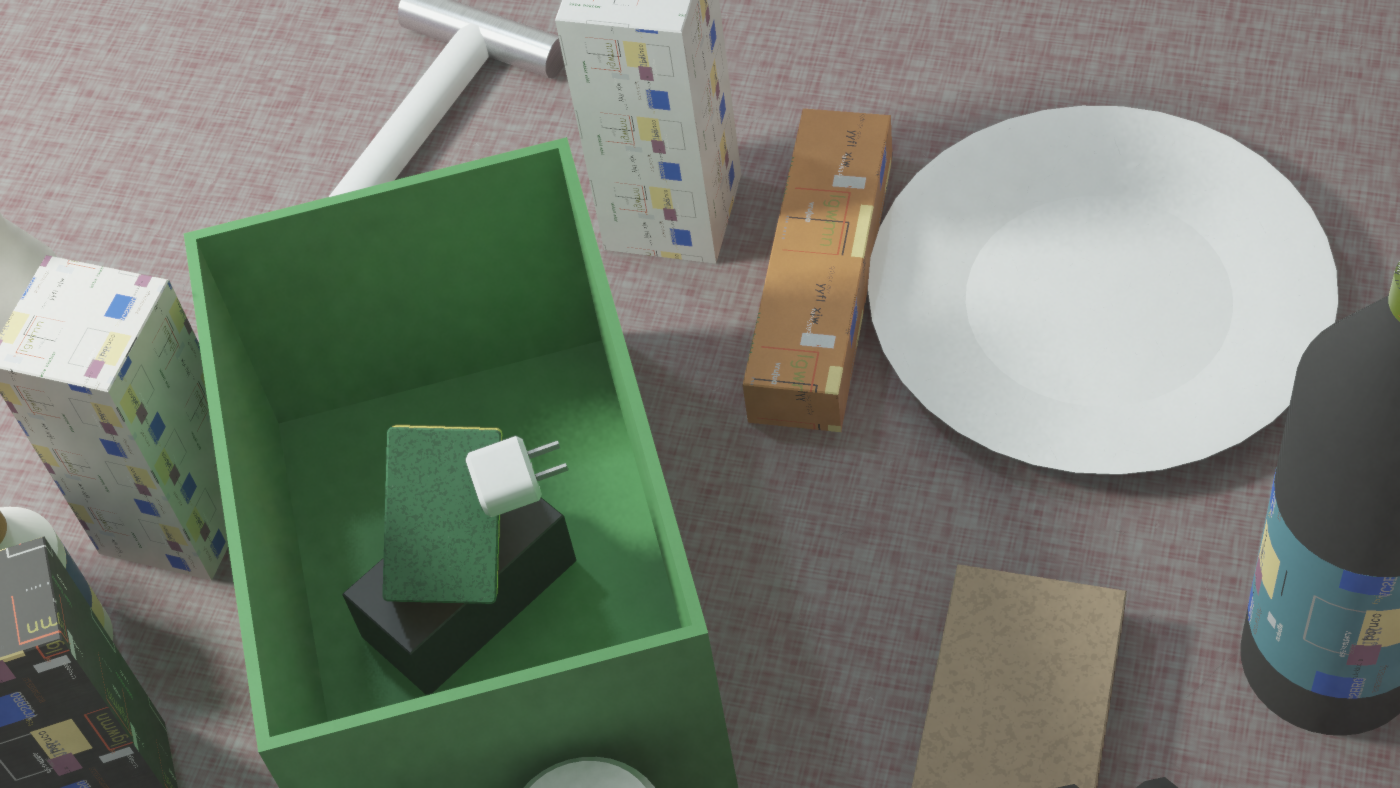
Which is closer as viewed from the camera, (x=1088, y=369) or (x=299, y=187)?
(x=1088, y=369)

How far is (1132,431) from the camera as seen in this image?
1.206 meters

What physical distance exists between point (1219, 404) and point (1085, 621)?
6.32 inches

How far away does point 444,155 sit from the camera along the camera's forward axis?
1382mm

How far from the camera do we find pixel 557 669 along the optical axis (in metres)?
0.978

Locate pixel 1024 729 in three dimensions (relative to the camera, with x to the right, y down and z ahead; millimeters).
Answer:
(158, 163, 1097)

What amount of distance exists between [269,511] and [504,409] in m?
0.168

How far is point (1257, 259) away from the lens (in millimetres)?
1265

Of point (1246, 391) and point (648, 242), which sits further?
point (648, 242)

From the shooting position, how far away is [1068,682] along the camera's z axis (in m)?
1.109

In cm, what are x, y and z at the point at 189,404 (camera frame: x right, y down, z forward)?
(-26.2, 0.5, 115.7)

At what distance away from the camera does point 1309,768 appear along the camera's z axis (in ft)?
3.606

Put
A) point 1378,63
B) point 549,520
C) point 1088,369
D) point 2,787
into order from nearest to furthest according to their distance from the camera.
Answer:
1. point 2,787
2. point 549,520
3. point 1088,369
4. point 1378,63

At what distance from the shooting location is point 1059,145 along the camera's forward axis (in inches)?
51.97

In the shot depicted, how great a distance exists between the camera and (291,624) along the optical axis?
112.4 centimetres

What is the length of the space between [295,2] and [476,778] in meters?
0.633

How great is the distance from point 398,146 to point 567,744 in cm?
46.7

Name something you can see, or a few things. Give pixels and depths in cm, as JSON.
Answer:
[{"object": "box", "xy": [819, 271], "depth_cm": 125.5}]
